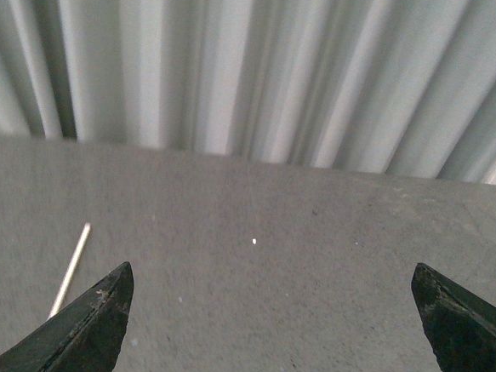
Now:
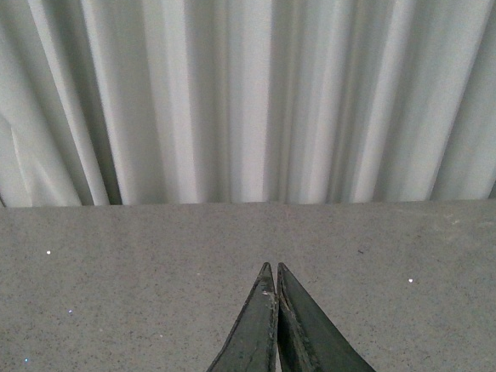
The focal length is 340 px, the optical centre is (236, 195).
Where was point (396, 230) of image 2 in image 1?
[350, 197]
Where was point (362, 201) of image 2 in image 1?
[323, 166]
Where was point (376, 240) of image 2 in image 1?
[330, 204]
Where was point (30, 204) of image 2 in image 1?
out of view
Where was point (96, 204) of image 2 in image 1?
[48, 136]
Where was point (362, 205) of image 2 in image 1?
[321, 170]
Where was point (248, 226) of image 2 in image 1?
[209, 176]
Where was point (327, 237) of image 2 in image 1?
[285, 196]
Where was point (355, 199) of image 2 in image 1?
[316, 164]
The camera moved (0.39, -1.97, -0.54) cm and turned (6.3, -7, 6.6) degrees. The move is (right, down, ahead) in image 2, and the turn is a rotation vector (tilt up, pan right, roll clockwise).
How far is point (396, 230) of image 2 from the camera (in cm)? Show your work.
Match in image 1: (350, 197)
Lens distortion: small
Without the rotation = (350, 197) rotated by (-6.3, 7, -6.6) degrees = (401, 219)
Parallax in y = 219 - 230 = -11 px
Pixels from centre = 219 - 195 = 24 px
Depth = (focal length · move down - pixels from centre · move ahead) / parallax = (340 · (-1.97) - 24 · (-0.54)) / (-11) = (-669.8 - (-12.96)) / (-11) = -656.84 / (-11) = 59.7 cm
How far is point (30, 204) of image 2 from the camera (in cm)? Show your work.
Match in image 1: out of view, so can't triangulate
Depth ≈ 68.2 cm
